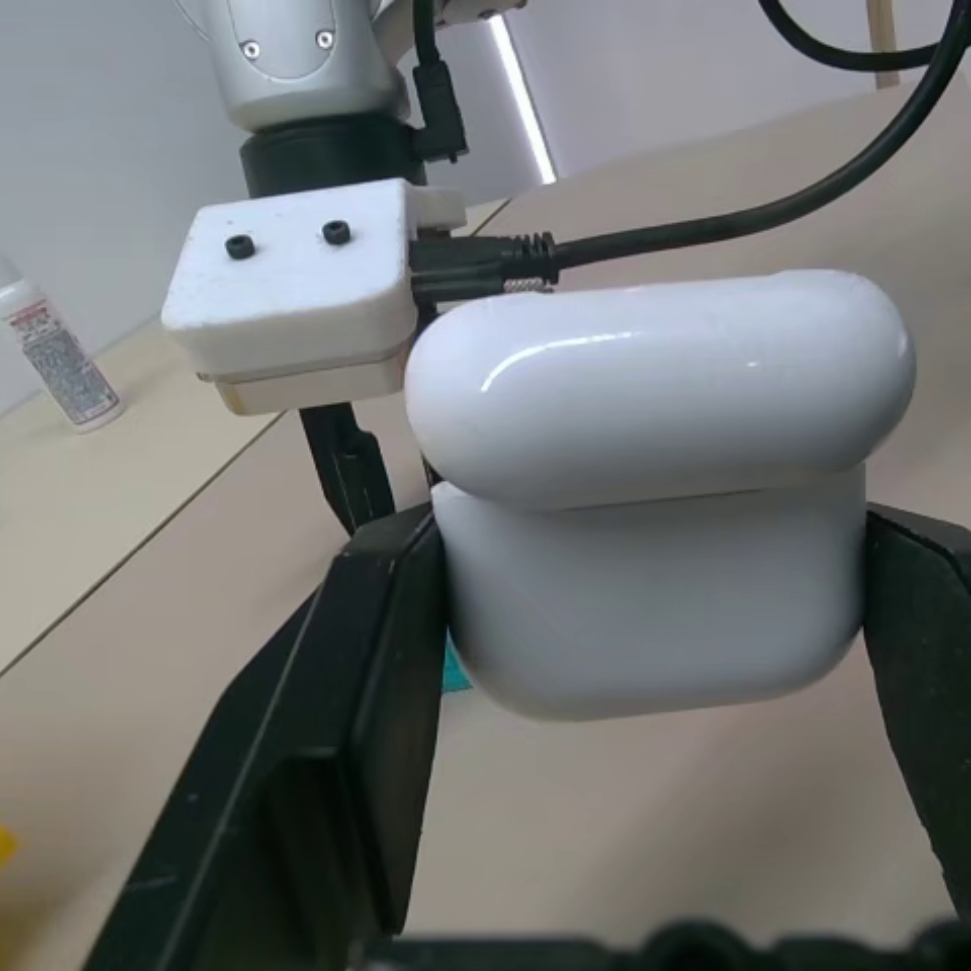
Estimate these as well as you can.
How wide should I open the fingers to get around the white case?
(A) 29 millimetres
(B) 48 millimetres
(B)
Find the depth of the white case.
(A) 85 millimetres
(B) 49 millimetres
(A)
